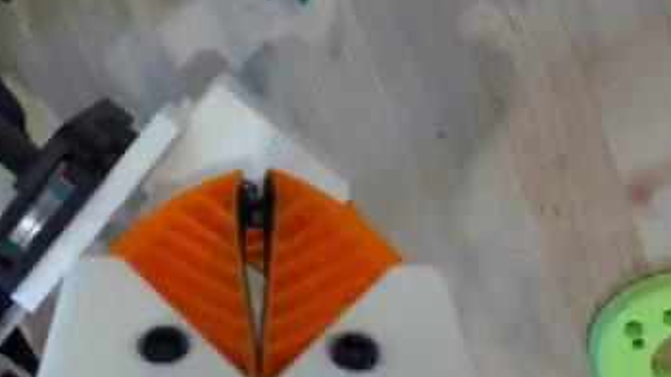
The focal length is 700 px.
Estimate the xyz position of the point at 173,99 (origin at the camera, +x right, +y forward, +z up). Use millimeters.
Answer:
(-88, 373, 49)

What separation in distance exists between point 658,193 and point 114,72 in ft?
0.953

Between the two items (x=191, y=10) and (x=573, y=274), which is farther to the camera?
(x=573, y=274)

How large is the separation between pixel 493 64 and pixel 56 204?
246 mm

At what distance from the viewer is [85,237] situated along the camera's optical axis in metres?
0.189

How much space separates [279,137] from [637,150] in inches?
9.70

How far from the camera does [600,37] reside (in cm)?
36.0

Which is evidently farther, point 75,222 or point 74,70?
point 74,70

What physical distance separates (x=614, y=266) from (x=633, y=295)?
0.017 metres

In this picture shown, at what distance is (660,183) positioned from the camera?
1.257 feet

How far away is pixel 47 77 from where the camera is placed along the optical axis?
37.0cm

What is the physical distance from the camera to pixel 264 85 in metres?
0.370

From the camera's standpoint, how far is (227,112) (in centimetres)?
19.4

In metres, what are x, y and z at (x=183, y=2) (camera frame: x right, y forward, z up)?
(-0.079, 0.356, 0.097)

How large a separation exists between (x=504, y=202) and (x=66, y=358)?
0.965ft

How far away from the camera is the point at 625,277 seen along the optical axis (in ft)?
1.314

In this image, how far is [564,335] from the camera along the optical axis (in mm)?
413

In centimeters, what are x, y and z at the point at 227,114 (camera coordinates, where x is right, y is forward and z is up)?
(-3.0, 19.4, 2.1)

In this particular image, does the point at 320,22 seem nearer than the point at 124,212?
No

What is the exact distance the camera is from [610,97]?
369 mm

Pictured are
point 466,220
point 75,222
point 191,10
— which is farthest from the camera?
point 466,220

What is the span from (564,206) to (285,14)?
177 mm

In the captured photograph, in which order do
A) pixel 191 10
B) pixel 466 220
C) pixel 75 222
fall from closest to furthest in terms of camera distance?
1. pixel 75 222
2. pixel 191 10
3. pixel 466 220
